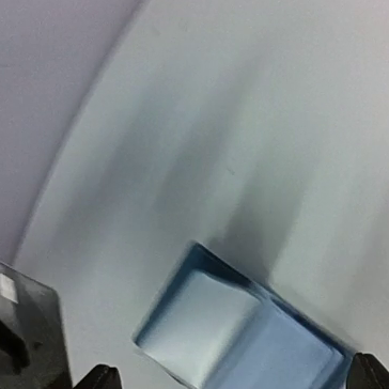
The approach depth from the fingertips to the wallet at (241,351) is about 10.9 centimetres.
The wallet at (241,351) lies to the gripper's right.
